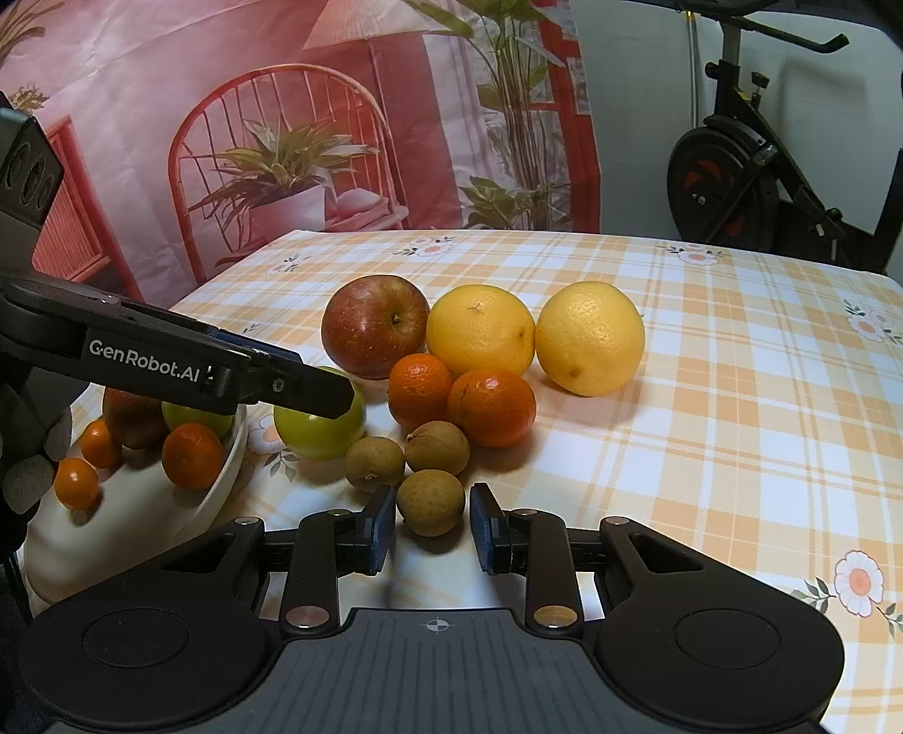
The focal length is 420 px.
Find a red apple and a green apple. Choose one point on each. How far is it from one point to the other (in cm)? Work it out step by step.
Red apple: pixel (374, 319), depth ≈ 22.9 cm
Green apple: pixel (318, 439), depth ≈ 19.5 cm
Offset across the image ≈ 6.6 cm
Depth offset = 22.9 − 19.5 = 3.4 cm
Distance = √(offset across the image² + depth offset²) = √(6.6² + 3.4²) = 7.4 cm
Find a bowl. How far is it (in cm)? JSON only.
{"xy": [142, 516], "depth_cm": 20.0}
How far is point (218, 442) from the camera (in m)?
0.209
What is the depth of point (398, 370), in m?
0.206
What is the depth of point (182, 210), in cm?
59.0
